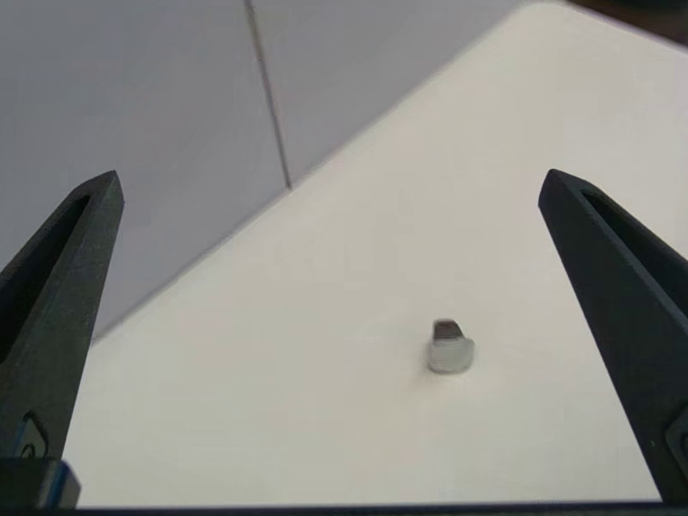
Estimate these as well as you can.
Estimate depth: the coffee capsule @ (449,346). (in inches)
Maybe 15.0 in.
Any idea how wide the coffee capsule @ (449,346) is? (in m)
0.032 m wide.
